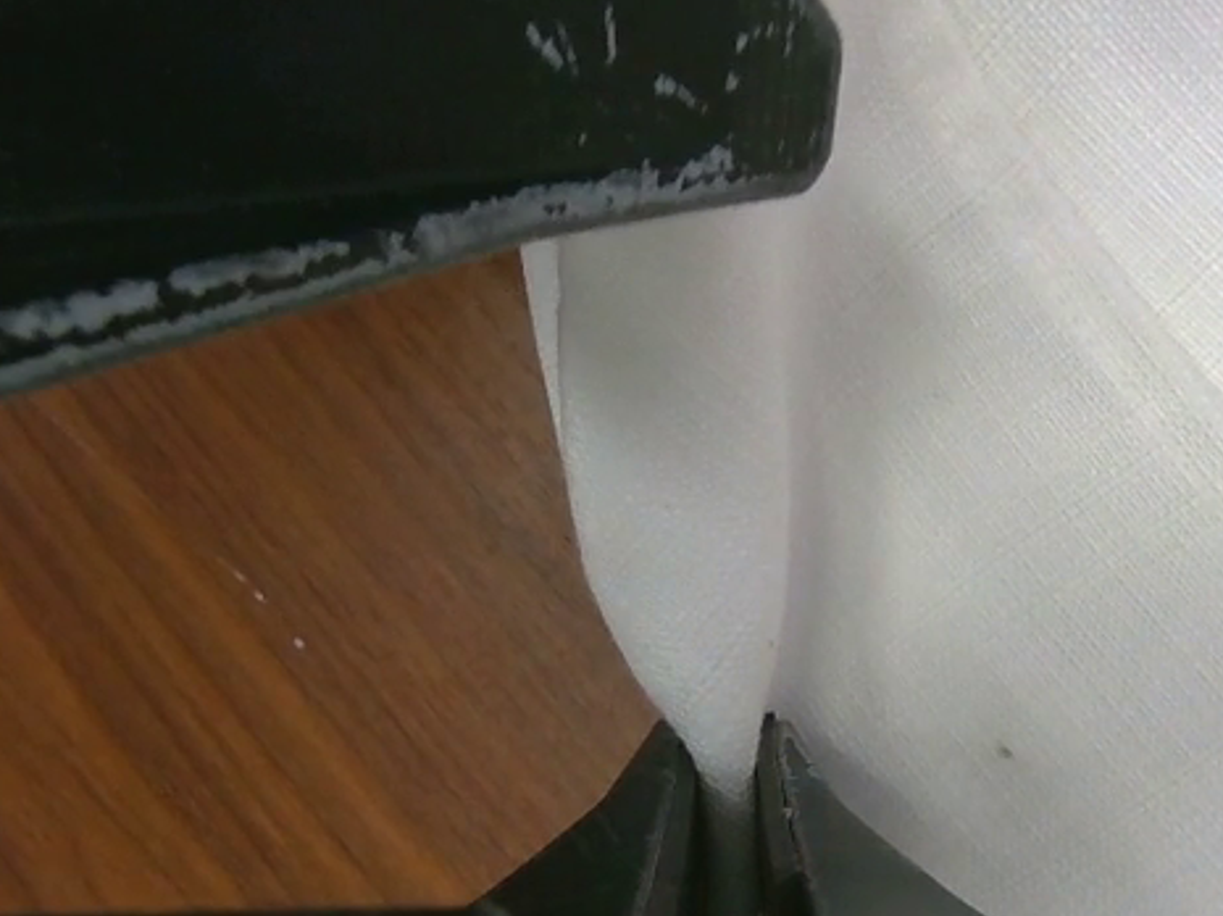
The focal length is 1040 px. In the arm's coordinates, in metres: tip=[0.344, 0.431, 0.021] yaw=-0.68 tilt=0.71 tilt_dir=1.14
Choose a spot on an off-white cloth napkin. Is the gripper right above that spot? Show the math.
Off-white cloth napkin: pixel (1140, 498)
Spot straight below the gripper: (733, 735)
Offset right in the picture ≈ 0.054 m
Offset up in the picture ≈ 0.036 m
Picture right, in the arm's axes = (cos(yaw), sin(yaw)) = (cos(-0.68), sin(-0.68)) = (0.778, -0.629)
Picture up, in the arm's axes = (-sin(yaw), cos(yaw)) = (0.629, 0.778)
Move = offset right · picture right + offset up · picture up = 0.054 · (0.778, -0.629) + 0.036 · (0.629, 0.778) = (0.065, -0.006) m
Target = tip + move = (0.344, 0.431) + (0.065, -0.006) = (0.409, 0.425) m
Length of the move = √(0.065² + (-0.006)²) = 0.065 m
Lined up (within 0.02 m)? 0.065 ≥ 0.02, so no
